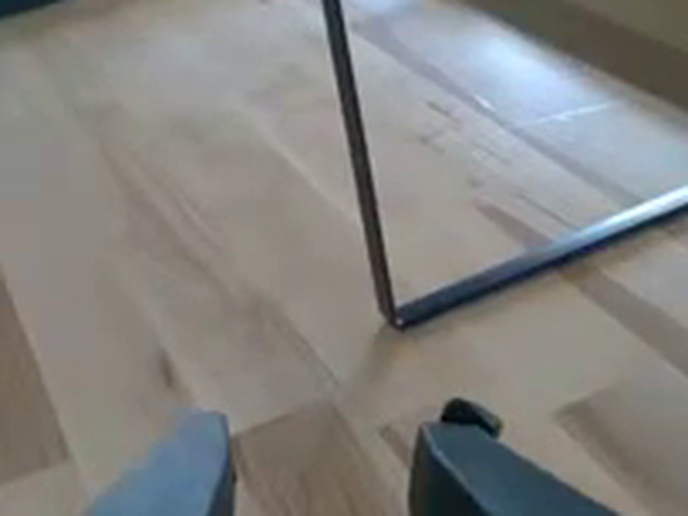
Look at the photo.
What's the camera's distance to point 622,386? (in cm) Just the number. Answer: 35.7
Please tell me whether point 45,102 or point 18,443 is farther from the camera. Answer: point 45,102
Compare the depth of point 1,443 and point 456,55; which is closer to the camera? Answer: point 1,443
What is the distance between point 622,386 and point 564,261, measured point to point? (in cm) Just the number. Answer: 6.9
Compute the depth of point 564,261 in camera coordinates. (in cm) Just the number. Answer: 41.3
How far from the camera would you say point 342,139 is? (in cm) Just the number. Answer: 51.1
